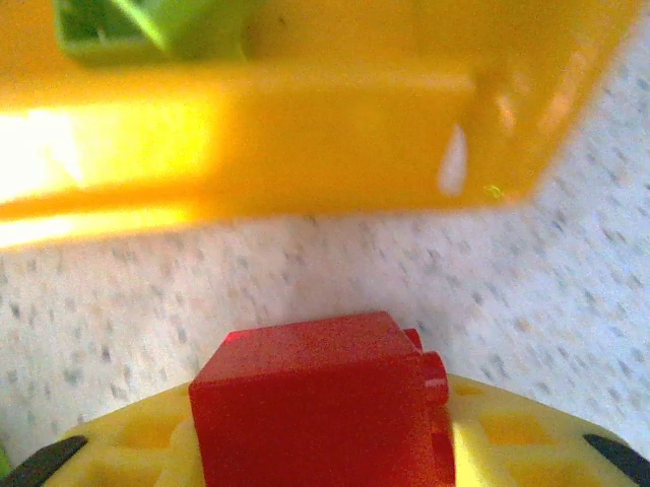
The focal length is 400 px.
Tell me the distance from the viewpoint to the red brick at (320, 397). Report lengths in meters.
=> Around 0.065 meters.
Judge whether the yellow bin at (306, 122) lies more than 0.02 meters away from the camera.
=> Yes.
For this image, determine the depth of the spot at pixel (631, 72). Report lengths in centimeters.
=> Around 9.9 centimeters.
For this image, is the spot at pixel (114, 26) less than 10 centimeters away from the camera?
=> Yes.
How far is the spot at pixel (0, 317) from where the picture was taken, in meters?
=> Around 0.097 meters.
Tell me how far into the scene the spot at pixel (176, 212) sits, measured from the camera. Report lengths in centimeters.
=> Around 6.4 centimeters.
